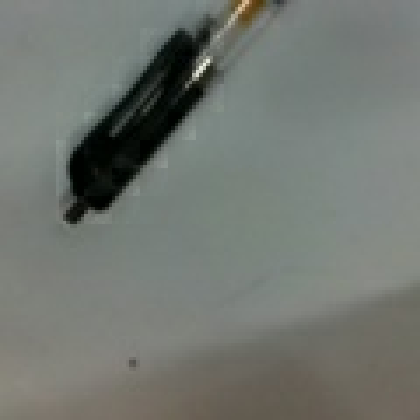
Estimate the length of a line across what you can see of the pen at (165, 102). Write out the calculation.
Real size ≈ 1.5 cm
Edges: (138, 79), (183, 118)
Size in the image = √((183 − 138)² + (118 − 79)²) = 60 px
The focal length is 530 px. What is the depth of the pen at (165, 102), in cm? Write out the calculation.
Depth = focal length × real size ÷ size in the image = 530 × 1.5 ÷ 60 = 13.2 cm
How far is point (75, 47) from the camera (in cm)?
13.5
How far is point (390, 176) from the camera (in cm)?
14.8
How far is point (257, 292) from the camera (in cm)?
16.3
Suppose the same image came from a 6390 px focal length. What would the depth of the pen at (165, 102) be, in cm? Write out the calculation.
Depth = focal length × real size ÷ size in the image = 6390 × 1.5 ÷ 60 = 159.8 cm
